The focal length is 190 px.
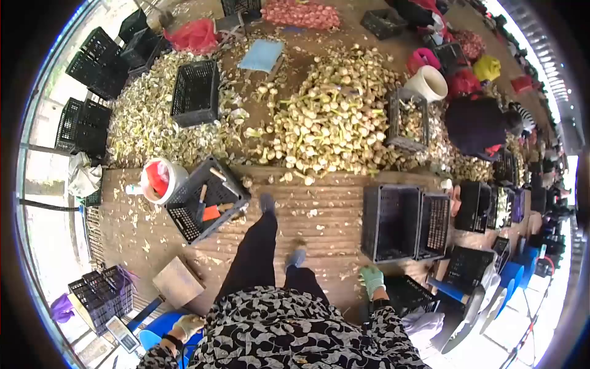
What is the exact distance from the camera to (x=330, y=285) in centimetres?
119.2

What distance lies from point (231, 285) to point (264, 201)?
64.8 cm

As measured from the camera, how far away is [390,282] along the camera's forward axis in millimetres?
1166

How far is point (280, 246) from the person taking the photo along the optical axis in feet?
3.78

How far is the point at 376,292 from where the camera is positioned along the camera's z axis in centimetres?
46.1

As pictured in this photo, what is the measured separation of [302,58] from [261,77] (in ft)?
1.26

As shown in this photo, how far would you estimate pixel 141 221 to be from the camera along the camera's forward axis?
42.64 inches

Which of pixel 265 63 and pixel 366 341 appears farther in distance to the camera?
pixel 265 63

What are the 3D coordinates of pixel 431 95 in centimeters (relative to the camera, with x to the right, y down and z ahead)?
(104.0, -78.6, 112.1)

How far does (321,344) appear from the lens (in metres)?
0.18

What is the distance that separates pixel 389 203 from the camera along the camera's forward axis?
3.831 ft

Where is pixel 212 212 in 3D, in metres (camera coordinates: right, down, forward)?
(-0.561, 0.121, 1.075)

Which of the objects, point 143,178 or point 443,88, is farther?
point 443,88

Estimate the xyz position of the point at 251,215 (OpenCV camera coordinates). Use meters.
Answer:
(-0.323, 0.139, 1.153)

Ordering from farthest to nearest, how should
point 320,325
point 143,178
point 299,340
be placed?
point 143,178, point 320,325, point 299,340

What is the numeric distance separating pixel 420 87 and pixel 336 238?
138.9 cm

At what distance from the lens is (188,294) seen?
104.5 cm

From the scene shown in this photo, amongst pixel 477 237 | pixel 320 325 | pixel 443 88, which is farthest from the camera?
pixel 477 237

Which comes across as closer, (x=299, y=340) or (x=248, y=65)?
(x=299, y=340)

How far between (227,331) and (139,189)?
1174 mm

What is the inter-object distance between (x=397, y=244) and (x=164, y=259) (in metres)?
1.79

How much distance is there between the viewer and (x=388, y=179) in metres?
1.18

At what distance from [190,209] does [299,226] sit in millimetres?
756
